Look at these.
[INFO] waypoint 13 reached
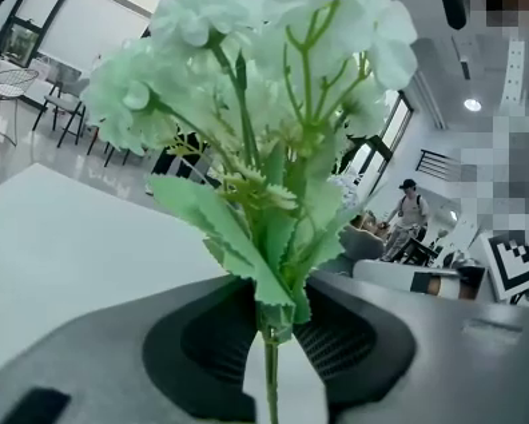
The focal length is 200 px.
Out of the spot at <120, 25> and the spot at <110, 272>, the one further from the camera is the spot at <120, 25>.
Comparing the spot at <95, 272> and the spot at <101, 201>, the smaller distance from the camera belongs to the spot at <95, 272>.
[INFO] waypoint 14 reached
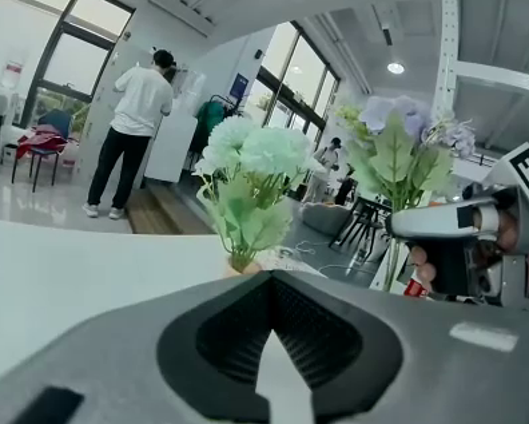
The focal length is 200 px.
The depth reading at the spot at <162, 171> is 269.5 cm.
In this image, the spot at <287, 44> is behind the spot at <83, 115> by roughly 177.3 cm.
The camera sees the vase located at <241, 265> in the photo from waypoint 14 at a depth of 22.0 cm.
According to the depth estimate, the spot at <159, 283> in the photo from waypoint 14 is 31.6 cm from the camera.
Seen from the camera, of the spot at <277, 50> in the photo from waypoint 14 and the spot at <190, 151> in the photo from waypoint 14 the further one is the spot at <277, 50> in the photo from waypoint 14.
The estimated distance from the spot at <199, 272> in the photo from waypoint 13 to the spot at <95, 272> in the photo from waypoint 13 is 18.8 cm.
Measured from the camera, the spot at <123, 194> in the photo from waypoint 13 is 182.7 cm away.
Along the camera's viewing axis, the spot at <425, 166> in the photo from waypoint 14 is 17.0 cm out.
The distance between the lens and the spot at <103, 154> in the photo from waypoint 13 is 216.9 cm.
